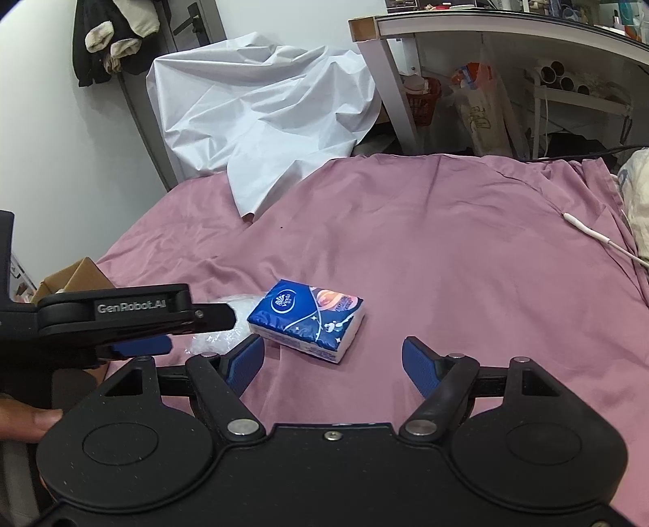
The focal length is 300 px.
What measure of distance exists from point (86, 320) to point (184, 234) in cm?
36.5

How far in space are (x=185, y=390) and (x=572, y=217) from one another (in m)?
0.363

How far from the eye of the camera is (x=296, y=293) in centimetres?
22.4

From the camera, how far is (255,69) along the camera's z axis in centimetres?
65.7

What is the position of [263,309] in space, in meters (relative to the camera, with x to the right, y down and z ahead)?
(-0.050, 0.031, 0.213)

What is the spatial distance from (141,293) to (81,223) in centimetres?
149.6

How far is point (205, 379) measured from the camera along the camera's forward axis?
0.243 feet

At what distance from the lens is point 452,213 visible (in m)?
0.302

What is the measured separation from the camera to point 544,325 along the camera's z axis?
186mm

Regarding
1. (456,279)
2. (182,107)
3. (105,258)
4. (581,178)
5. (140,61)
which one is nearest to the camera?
(456,279)

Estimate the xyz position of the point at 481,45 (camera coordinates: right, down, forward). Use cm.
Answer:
(35.6, -53.1, 51.4)

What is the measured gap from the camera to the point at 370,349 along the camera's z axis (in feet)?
0.680

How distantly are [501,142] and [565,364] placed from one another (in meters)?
0.645

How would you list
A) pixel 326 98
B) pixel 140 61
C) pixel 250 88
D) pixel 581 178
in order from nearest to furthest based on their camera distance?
pixel 581 178, pixel 326 98, pixel 250 88, pixel 140 61

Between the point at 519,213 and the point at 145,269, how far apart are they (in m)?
0.506

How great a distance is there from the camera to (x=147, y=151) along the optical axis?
136.5cm

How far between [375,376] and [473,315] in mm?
89

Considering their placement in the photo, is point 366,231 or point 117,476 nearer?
point 117,476

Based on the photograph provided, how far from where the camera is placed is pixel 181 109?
2.025 ft

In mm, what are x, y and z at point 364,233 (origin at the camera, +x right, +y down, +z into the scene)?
(32, -34, 303)

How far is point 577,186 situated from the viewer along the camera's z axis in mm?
274

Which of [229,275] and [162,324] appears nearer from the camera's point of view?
[162,324]
